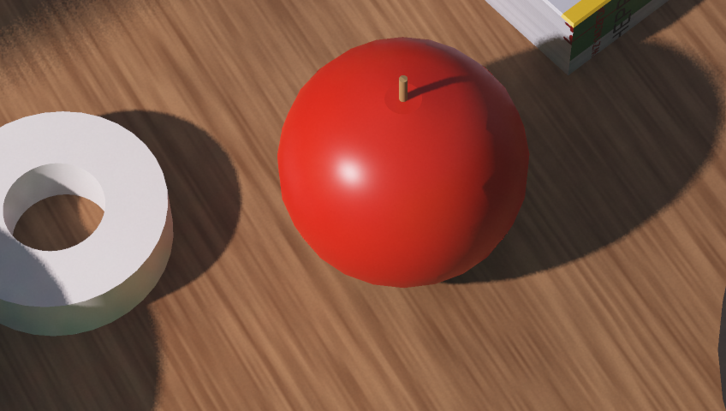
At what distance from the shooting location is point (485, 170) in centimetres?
63.4

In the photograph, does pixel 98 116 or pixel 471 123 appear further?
pixel 98 116

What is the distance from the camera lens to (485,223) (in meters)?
0.640

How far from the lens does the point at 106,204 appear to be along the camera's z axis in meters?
0.676

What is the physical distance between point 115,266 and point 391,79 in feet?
0.344

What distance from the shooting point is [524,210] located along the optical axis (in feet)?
2.280

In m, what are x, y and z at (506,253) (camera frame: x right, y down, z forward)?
(0.045, 0.015, 0.687)

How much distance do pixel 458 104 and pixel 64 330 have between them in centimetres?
14.3

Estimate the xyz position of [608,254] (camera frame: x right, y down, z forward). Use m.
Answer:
(0.078, 0.016, 0.686)

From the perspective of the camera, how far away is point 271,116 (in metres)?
0.715

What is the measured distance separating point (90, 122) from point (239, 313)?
79 millimetres

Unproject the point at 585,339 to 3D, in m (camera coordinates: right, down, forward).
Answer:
(0.069, 0.041, 0.671)

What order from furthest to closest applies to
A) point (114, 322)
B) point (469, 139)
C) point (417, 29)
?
point (417, 29), point (114, 322), point (469, 139)

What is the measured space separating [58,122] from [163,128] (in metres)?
0.038

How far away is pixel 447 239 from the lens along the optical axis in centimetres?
63.5

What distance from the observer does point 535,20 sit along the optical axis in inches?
28.18

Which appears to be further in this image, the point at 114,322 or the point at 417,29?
the point at 417,29

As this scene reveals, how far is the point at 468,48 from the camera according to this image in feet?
2.388

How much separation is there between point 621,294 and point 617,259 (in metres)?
0.013

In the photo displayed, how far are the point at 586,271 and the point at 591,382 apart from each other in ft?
0.128

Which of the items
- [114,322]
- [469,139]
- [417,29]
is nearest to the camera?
[469,139]

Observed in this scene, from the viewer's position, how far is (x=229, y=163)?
2.316ft

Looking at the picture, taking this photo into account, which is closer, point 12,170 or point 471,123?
point 471,123
